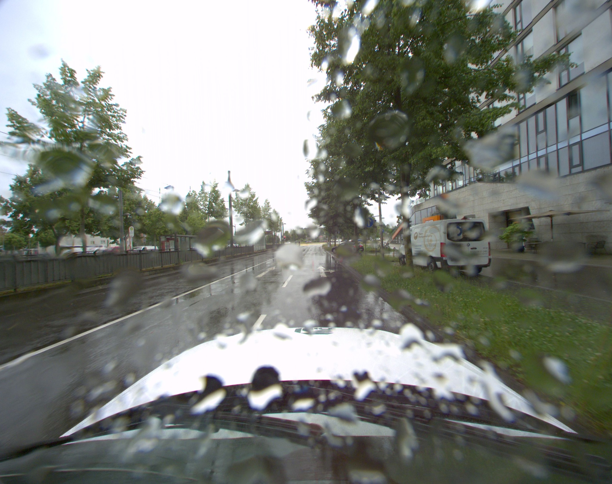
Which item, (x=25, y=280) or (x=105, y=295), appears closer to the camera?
(x=25, y=280)

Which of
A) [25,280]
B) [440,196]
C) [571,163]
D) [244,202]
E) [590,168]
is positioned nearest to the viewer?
[25,280]

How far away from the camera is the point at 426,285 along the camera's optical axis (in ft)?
20.6

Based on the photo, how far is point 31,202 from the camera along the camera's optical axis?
24.8 metres

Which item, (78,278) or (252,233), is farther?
(252,233)

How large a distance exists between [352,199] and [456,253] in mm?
8473

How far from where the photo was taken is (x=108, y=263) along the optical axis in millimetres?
8686

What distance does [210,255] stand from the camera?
17.1m

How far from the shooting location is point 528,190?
57.0 ft

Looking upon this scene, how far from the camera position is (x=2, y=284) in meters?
5.73

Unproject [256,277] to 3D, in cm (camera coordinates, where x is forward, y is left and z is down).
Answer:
(1054, 248, 166)

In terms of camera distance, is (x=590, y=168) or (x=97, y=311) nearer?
(x=97, y=311)

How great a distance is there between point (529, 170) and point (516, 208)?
2.96m

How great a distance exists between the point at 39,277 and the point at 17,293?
61 cm

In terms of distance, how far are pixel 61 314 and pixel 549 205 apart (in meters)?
26.1

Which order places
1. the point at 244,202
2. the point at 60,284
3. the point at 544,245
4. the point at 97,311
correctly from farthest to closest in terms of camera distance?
the point at 244,202
the point at 544,245
the point at 97,311
the point at 60,284

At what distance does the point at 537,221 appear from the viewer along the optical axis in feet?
55.0

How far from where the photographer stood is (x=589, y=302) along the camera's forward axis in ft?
17.1

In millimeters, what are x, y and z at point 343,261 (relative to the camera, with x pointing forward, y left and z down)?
(16470, -2417, 1471)

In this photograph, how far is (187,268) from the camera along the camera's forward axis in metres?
13.8

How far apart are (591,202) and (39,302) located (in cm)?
2526

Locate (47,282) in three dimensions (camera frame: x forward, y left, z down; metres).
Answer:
(6.75, 7.73, 1.21)

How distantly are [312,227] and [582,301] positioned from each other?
200ft
